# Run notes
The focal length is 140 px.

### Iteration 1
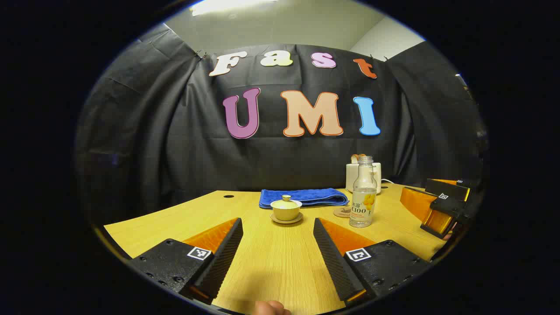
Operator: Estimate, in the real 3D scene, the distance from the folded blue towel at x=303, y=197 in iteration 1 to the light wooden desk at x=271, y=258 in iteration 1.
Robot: ~33.7 cm.
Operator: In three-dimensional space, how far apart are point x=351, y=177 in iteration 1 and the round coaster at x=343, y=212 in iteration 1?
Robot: ~31.6 cm.

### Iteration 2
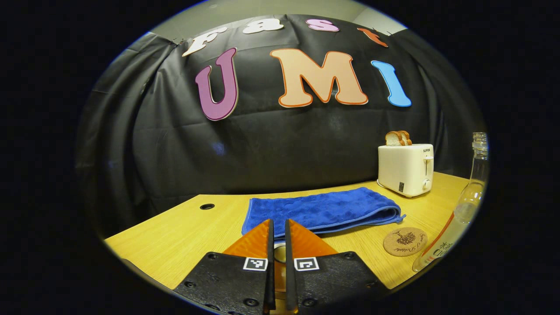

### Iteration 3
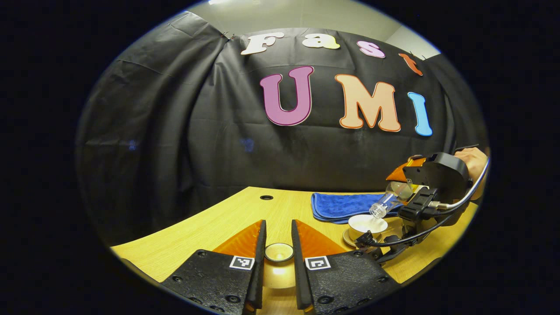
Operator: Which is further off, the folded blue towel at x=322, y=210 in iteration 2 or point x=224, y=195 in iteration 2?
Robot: Point x=224, y=195 in iteration 2.
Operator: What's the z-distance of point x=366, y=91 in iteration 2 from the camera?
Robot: ~40.9 cm.

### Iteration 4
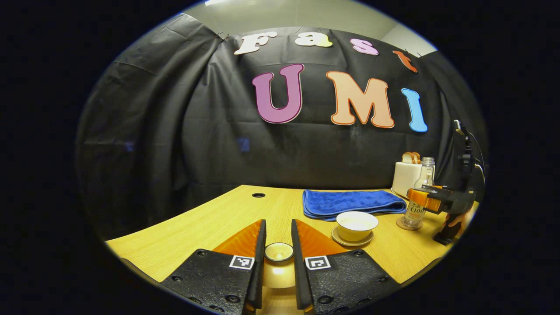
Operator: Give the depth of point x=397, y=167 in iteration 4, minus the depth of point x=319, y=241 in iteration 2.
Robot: 39.3 cm.
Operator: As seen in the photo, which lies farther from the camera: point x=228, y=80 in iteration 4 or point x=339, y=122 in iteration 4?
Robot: Point x=228, y=80 in iteration 4.
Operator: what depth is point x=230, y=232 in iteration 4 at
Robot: ~25.2 cm.
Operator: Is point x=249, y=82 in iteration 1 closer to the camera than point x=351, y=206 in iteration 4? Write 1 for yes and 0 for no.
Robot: 0
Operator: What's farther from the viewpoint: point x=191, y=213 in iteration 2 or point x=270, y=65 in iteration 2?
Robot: Point x=270, y=65 in iteration 2.
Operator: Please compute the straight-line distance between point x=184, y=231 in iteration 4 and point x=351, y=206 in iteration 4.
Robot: ~42.7 cm.
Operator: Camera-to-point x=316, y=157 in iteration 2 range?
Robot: ~48.1 cm.
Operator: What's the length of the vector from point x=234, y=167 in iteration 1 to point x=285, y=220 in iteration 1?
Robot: ~54.2 cm.
